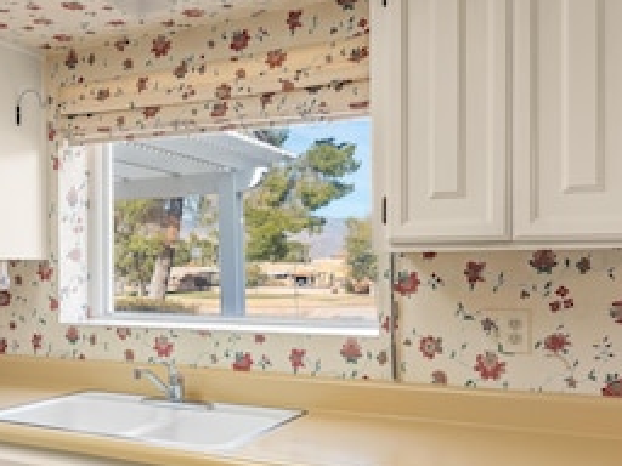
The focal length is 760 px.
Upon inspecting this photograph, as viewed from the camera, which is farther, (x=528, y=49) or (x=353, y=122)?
(x=353, y=122)

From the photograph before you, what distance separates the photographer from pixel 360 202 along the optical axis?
7.89ft

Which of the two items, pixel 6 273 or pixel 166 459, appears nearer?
pixel 166 459

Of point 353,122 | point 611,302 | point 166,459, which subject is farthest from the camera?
point 353,122

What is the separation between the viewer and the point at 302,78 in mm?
2324

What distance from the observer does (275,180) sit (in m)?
2.55

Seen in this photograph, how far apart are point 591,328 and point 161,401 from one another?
1.25m

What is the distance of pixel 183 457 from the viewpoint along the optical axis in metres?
1.66

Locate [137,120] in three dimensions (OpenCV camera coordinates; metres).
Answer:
(-0.61, -0.39, 2.59)

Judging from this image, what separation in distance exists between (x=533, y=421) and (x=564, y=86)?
2.75 feet

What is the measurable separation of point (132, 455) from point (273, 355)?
2.33ft

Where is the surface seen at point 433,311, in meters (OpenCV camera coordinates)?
(0.33, 0.22, 2.15)

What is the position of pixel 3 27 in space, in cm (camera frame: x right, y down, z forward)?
(-102, -68, 243)

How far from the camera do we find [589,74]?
171cm

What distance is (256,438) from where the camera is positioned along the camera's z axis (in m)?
1.84

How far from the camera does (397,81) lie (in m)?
1.84

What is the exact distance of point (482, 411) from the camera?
205 centimetres

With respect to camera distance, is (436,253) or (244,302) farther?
(244,302)

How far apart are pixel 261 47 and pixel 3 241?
1.08m

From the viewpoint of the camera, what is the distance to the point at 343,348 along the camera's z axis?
225 centimetres

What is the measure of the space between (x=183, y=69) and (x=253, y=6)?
337 mm

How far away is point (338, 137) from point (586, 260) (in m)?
0.84

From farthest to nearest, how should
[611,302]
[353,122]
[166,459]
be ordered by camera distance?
[353,122]
[611,302]
[166,459]
